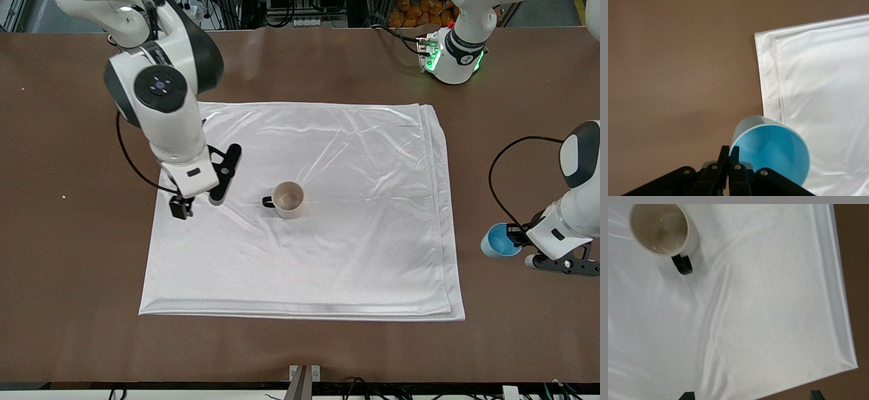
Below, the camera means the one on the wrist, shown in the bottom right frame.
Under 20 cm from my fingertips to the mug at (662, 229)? no
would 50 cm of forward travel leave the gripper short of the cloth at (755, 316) no
